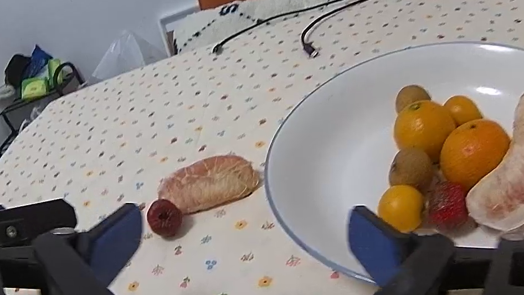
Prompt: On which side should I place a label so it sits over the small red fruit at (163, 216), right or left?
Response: left

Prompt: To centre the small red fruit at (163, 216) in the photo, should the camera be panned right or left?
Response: left

